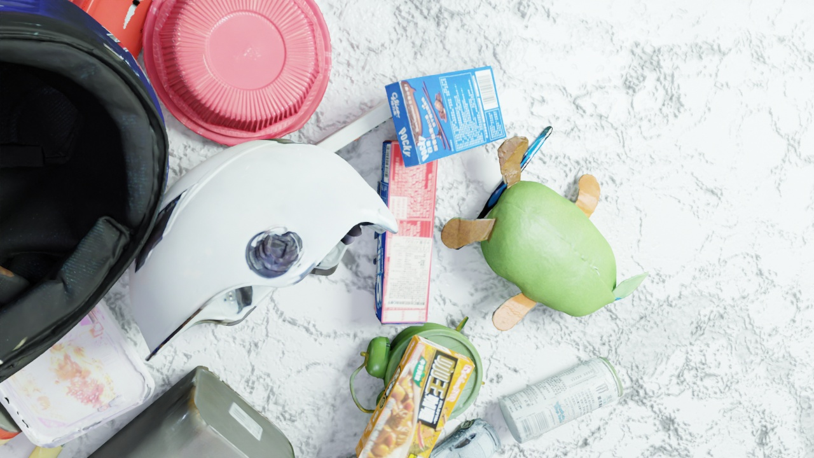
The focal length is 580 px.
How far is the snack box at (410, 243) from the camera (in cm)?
66.6
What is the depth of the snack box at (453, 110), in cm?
62.7
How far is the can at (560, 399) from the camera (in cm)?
73.6
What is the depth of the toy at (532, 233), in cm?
68.4
